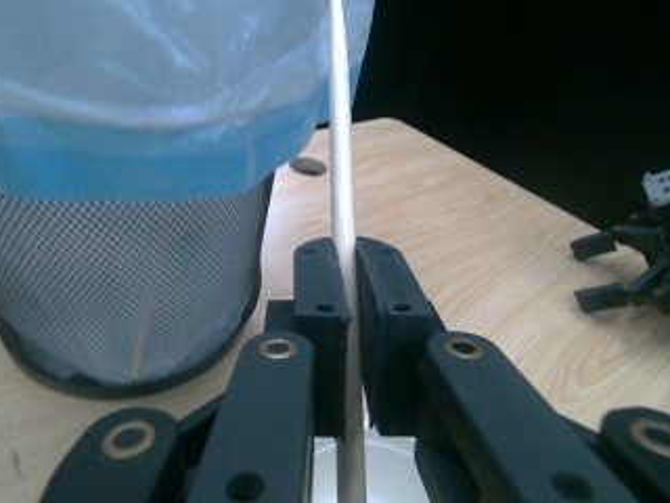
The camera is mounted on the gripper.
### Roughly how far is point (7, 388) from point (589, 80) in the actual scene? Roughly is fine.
That's roughly 135 cm.

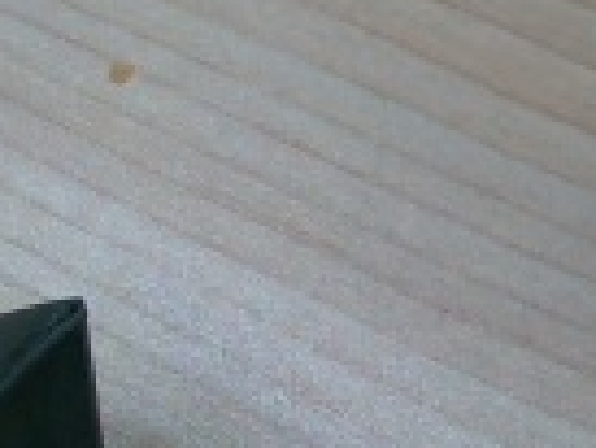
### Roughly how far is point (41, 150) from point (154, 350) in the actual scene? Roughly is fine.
That's roughly 3 cm.

